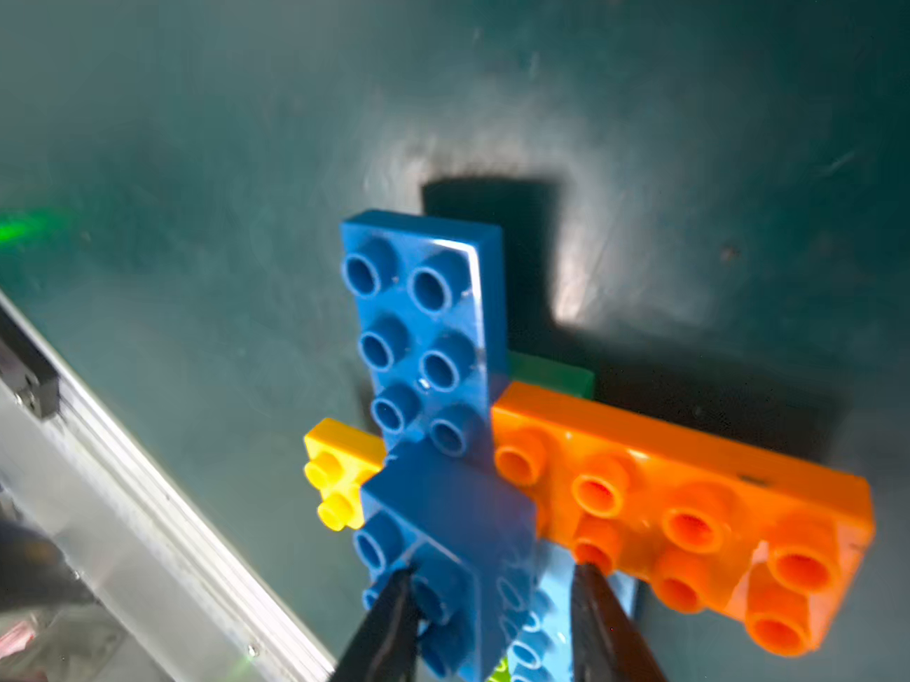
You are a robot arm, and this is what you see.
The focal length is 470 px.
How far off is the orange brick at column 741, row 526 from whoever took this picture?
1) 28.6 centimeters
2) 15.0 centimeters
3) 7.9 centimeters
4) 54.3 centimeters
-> 3
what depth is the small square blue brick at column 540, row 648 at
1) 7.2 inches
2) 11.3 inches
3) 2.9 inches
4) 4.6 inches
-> 4
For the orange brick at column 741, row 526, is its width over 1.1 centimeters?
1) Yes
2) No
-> 1
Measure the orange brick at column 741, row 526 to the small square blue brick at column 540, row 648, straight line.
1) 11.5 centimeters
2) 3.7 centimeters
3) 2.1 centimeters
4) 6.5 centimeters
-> 4
